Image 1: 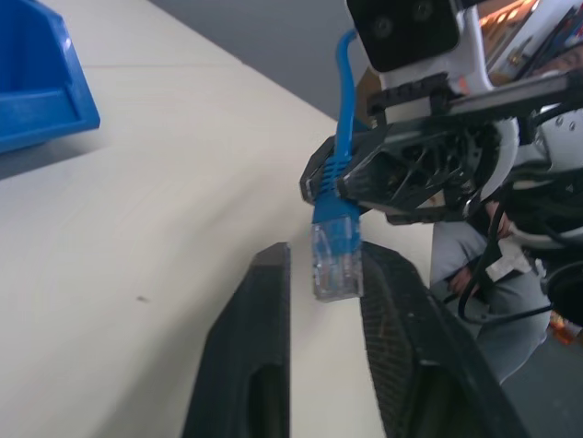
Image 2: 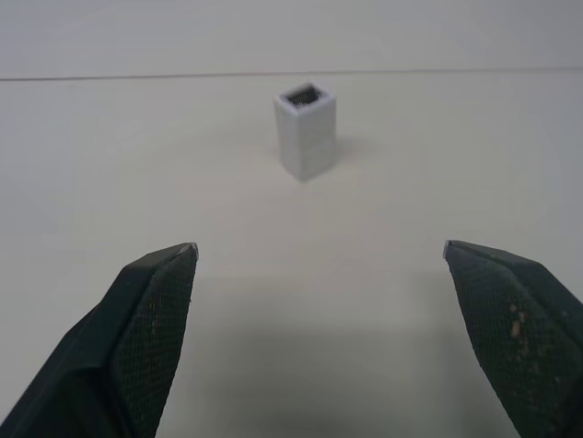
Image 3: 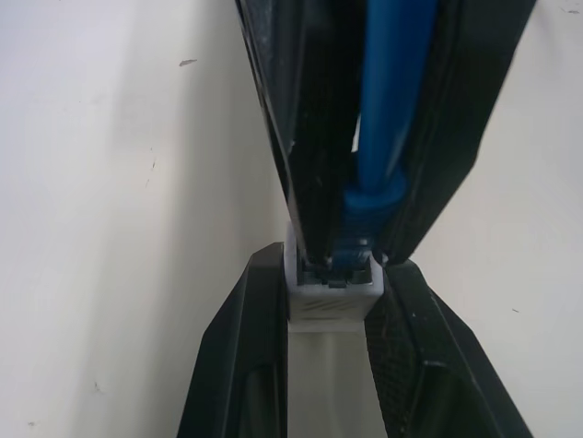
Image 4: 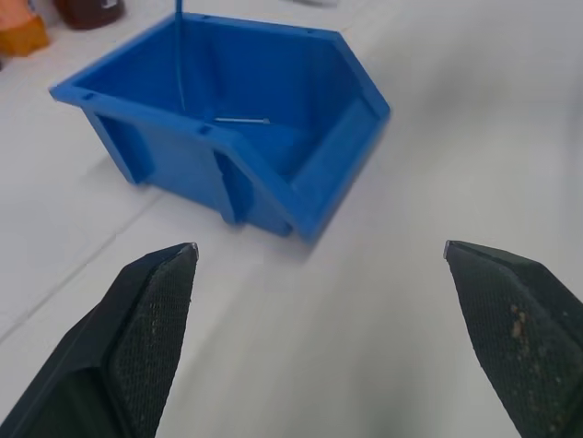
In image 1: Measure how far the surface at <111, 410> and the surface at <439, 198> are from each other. My estimate is 158 mm.
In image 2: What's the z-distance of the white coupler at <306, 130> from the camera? Its depth is about 149 mm.
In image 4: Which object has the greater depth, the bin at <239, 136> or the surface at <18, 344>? The surface at <18, 344> is more distant.
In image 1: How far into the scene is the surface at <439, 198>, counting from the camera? The depth is 153 mm.
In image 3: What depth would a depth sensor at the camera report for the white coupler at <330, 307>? The camera is 80 mm from the white coupler at <330, 307>.
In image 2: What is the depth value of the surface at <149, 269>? About 74 mm from the camera.
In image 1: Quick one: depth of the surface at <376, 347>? It's about 77 mm away.
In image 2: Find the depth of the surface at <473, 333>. About 85 mm from the camera.
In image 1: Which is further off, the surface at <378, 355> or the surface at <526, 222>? The surface at <526, 222> is farther.
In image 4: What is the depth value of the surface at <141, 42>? Around 255 mm.
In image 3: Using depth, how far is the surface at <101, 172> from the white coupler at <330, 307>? The distance is about 99 mm.
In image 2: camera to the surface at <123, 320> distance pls Somewhere near 62 mm.
